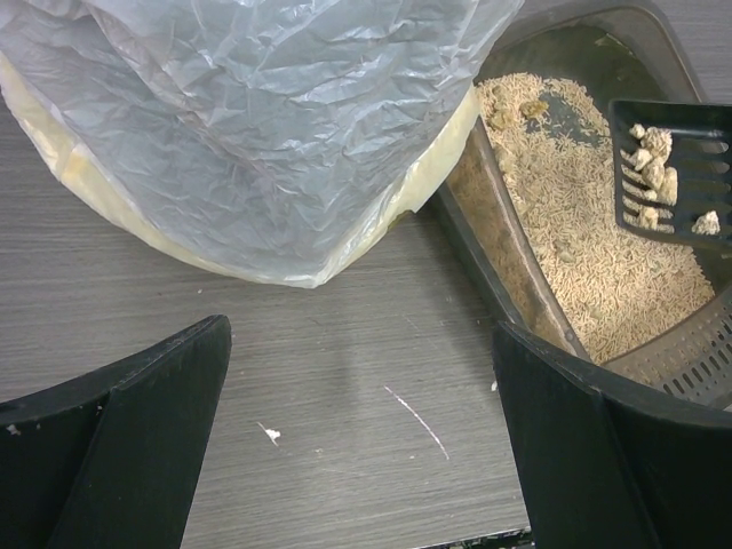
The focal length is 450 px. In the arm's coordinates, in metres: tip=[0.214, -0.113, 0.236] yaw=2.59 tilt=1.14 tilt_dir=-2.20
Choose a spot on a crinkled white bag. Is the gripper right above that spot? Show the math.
Crinkled white bag: at (257, 136)
Going straight down, the gripper lands at: (308, 365)
Gap right in the image ≈ -0.037 m
Gap up in the image ≈ 0.058 m
Image right, in the arm's axes = (cos(yaw), sin(yaw)) = (cos(2.59), sin(2.59)) = (-0.852, 0.524)
Image up, in the arm's axes = (-sin(yaw), cos(yaw)) = (-0.524, -0.852)
Move = gap right × image right + gap up × image up = -0.037 × (-0.852, 0.524) + 0.058 × (-0.524, -0.852) = (0.001, -0.069) m
New position = tip + move = (0.214, -0.113) + (0.001, -0.069) = (0.215, -0.182) m
Length of the move = √(0.001² + (-0.069)²) = 0.069 m
Lined up (within 0.02 m)? 0.069 ≥ 0.02, so no
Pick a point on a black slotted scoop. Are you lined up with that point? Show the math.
Black slotted scoop: at (700, 128)
Going straight down, the gripper lands at: (308, 365)
Gap right in the image ≈ 0.251 m
Gap up in the image ≈ 0.158 m
Image right, in the arm's axes = (cos(yaw), sin(yaw)) = (cos(2.59), sin(2.59)) = (-0.852, 0.524)
Image up, in the arm's axes = (-sin(yaw), cos(yaw)) = (-0.524, -0.852)
Move = gap right × image right + gap up × image up = 0.251 × (-0.852, 0.524) + 0.158 × (-0.524, -0.852) = (-0.297, -0.003) m
New position = tip + move = (0.214, -0.113) + (-0.297, -0.003) = (-0.083, -0.116) m
Length of the move = √((-0.297)² + (-0.003)²) = 0.297 m
Lined up (within 0.02 m)? 0.297 ≥ 0.02, so no
